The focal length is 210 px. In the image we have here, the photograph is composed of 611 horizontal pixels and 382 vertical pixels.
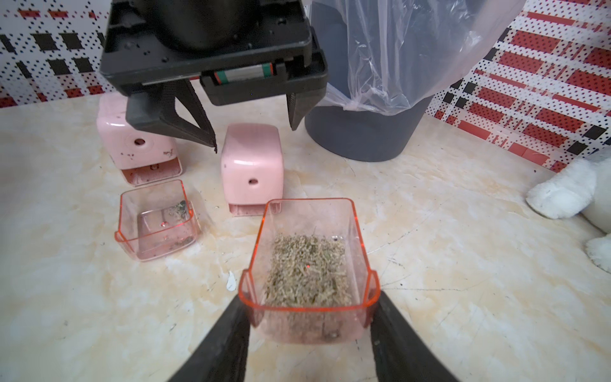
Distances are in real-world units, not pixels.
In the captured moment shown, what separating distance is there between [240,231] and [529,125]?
63.1 cm

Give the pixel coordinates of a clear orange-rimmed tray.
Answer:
(307,265)

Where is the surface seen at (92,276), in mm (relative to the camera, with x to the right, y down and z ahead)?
(-176, 67, 174)

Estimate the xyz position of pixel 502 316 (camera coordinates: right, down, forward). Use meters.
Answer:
(0.182, 0.112, 0.200)

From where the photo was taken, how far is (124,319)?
0.515ft

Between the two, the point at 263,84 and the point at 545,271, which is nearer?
the point at 263,84

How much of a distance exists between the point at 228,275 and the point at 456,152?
0.45 m

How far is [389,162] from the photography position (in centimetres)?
35.5

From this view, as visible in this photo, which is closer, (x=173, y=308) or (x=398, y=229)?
(x=173, y=308)

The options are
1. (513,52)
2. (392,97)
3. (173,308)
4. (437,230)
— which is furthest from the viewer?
(513,52)

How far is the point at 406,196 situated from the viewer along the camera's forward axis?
30.2cm

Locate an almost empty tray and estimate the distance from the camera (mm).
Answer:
[156, 220], 218 mm

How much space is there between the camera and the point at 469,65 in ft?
0.77

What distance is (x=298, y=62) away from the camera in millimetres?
130

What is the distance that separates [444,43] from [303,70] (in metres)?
0.16

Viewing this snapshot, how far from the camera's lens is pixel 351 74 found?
244 mm

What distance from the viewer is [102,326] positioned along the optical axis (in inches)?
6.00

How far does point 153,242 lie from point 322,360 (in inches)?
6.36

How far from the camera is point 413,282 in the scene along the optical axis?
211 millimetres
